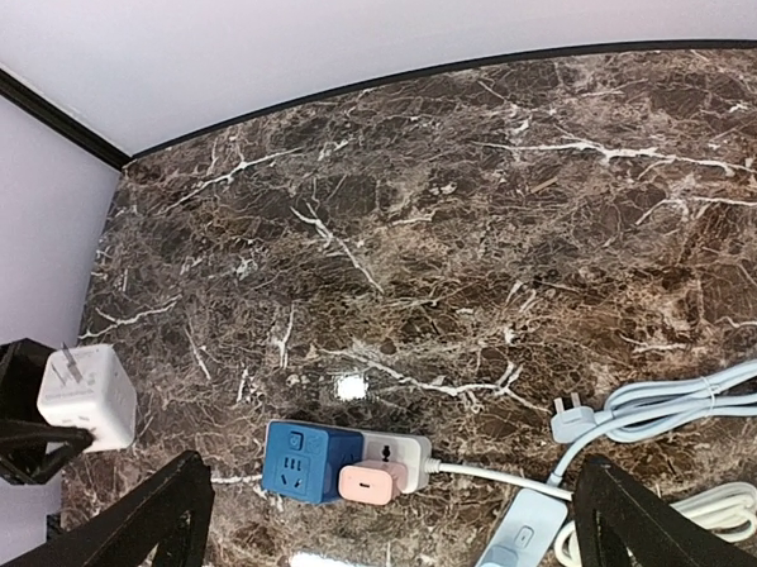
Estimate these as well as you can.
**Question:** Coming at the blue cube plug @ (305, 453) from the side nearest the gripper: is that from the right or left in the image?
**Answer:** Right

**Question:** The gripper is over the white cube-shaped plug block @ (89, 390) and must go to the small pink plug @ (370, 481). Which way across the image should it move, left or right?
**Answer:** Right

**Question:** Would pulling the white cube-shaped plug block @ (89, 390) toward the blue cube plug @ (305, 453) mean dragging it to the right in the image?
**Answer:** Yes

